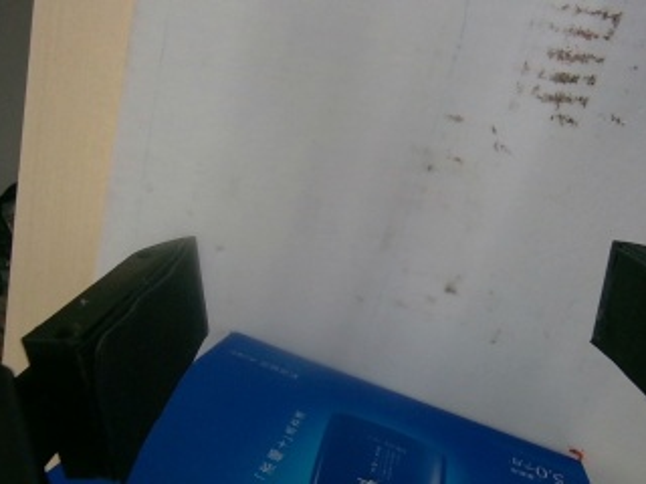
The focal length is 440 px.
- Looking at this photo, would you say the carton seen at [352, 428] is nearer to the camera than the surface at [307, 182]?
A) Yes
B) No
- A
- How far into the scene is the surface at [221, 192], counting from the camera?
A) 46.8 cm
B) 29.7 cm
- B
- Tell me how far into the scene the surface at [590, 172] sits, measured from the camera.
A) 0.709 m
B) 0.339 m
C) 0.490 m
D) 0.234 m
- D
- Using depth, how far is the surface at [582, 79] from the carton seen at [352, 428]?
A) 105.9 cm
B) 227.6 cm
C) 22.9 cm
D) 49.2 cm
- C
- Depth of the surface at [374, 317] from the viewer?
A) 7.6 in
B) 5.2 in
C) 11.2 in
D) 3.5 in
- C
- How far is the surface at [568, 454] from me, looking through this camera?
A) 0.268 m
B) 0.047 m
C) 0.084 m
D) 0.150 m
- A
